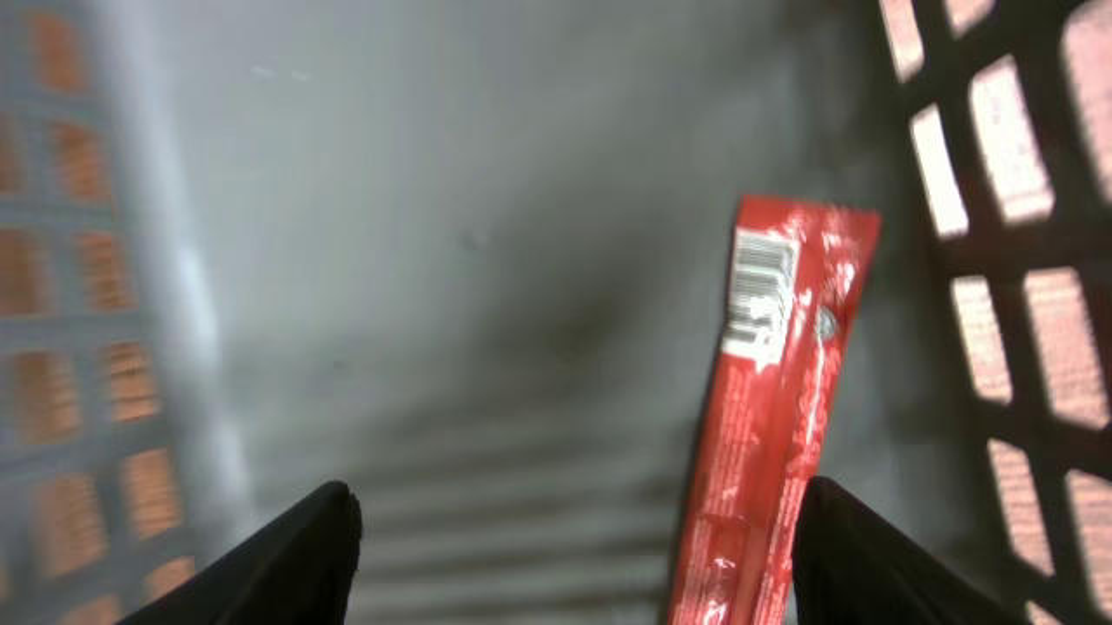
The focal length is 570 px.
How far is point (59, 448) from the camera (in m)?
0.16
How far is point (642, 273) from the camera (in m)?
0.16
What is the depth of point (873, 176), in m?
0.14
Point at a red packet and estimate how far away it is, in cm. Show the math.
Location: (805, 243)
Edges: (708, 407), (825, 428)
Size in pixels = sqrt((825 - 708)^2 + (428 - 407)^2) = 119 px
Real size ≈ 3.0 cm
Depth = focal length * real size / size in pixels = 570 * 3.0 / 119 = 14.4 cm
